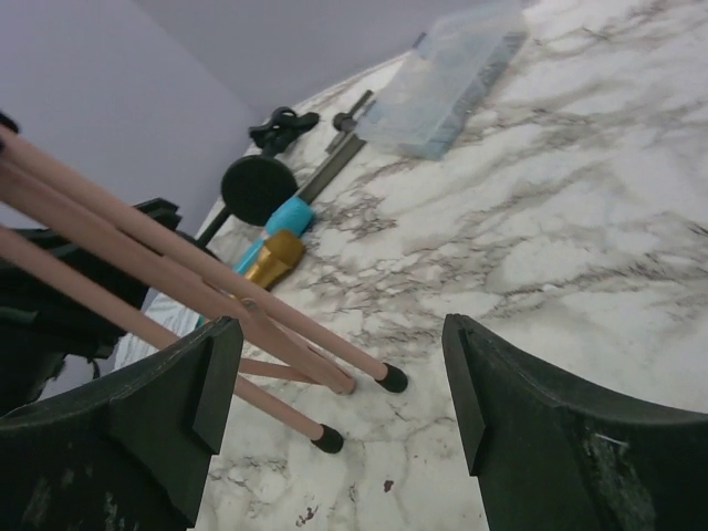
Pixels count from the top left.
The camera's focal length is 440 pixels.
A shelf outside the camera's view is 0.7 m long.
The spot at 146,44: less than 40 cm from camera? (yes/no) No
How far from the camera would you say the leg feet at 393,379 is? From the lens, the leg feet at 393,379 is about 34.5 cm away.
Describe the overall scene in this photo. Two dark gripper fingers reach in from the bottom over a pale, veined surface. On the left are pinkish-tan rods, some with black tips, in front of a cluster of items that includes a black disc and blue and gold-coloured objects. A translucent plastic box lies farther back, near a plain grey wall.
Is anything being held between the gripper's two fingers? No, the space between the gripper's fingers is empty.
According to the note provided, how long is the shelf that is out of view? 0.7 m
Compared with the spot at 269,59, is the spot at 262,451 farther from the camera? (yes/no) No
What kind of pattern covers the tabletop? Grey marble-like veining on white
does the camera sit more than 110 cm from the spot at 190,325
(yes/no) No
